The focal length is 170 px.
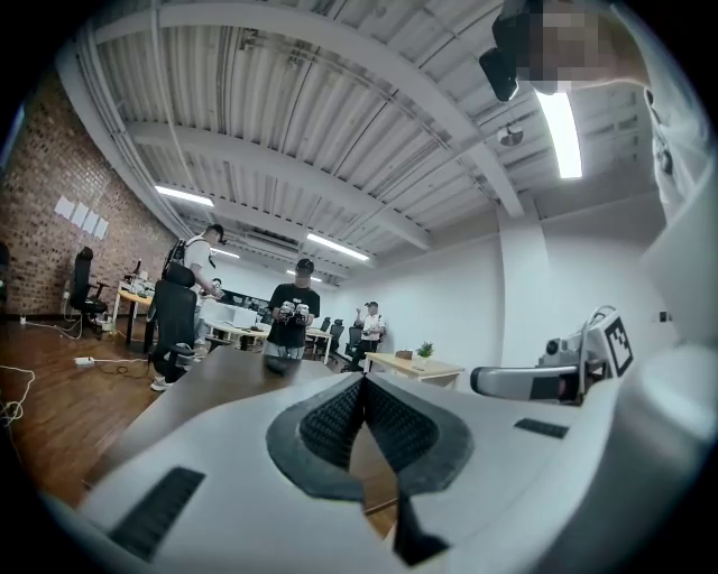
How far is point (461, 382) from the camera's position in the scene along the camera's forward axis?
6.348ft

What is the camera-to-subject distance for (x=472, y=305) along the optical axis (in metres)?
2.106

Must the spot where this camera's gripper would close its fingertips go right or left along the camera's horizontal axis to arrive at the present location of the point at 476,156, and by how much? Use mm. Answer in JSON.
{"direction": "right", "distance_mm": 982}

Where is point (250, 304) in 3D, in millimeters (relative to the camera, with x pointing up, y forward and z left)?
(-567, 5130, 3765)

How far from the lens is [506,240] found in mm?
1676

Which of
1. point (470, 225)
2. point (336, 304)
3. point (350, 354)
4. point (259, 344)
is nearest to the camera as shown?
point (470, 225)

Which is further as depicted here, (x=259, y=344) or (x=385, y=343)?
(x=259, y=344)

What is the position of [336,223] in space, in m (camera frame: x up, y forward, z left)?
(1.283, 3.238, 0.516)

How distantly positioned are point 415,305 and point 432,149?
2.406 m

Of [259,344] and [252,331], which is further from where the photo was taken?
[259,344]

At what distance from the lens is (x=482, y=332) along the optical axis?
190.0cm

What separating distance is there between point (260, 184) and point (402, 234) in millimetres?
2515

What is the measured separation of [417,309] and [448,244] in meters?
1.250

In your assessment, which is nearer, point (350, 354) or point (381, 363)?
point (381, 363)

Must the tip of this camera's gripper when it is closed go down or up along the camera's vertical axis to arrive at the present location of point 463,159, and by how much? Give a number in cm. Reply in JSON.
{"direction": "up", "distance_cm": 150.2}

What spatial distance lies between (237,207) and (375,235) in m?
2.921

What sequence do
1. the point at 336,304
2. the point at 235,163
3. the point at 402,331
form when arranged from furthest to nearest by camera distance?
the point at 336,304, the point at 402,331, the point at 235,163

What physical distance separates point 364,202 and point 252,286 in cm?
449.9

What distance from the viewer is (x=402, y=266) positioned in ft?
11.526

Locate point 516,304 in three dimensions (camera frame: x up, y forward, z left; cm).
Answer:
(-18.4, 147.3, -169.8)

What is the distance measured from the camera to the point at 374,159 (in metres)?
1.755

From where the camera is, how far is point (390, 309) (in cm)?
351.2

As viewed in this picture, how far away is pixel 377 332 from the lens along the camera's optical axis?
3.220 metres

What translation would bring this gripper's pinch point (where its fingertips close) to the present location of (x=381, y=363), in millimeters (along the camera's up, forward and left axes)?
(-897, 1885, -243)

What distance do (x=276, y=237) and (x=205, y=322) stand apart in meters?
3.072

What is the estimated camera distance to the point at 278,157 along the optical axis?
1.695 meters

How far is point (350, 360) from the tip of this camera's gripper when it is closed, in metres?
4.657
